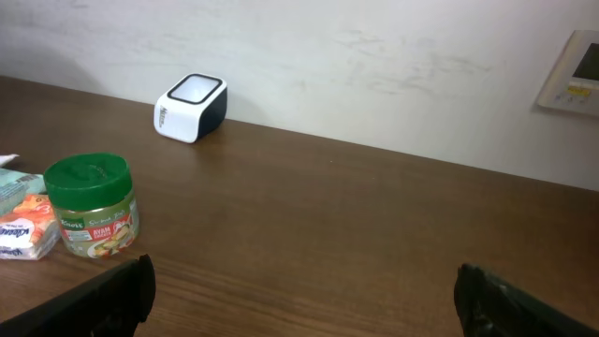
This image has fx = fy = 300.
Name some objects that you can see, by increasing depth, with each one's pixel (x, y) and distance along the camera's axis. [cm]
- green-lidded seasoning jar: [92, 196], 25.9 cm
- orange and white tissue pack: [28, 232], 27.8 cm
- white wall-mounted control panel: [573, 84], 51.5 cm

